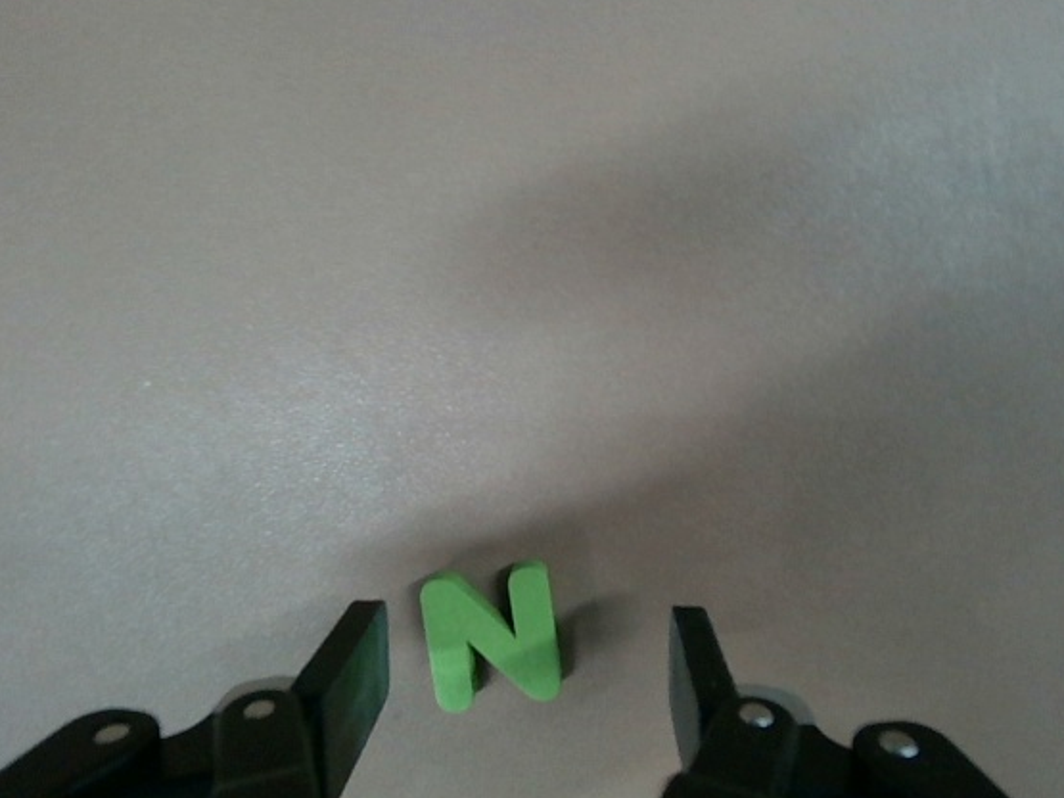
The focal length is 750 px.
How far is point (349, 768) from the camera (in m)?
0.133
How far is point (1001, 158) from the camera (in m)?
0.171
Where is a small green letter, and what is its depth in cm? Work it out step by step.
Location: (462, 624)
Edge pixels: (427, 645), (555, 628)
Size in pixels = √((555 − 427)² + (645 − 628)²) = 129 px
True size ≈ 3.0 cm
Depth = focal length × true size / size in pixels = 750 × 3.0 / 129 = 17.4 cm
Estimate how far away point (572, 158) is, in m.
0.172
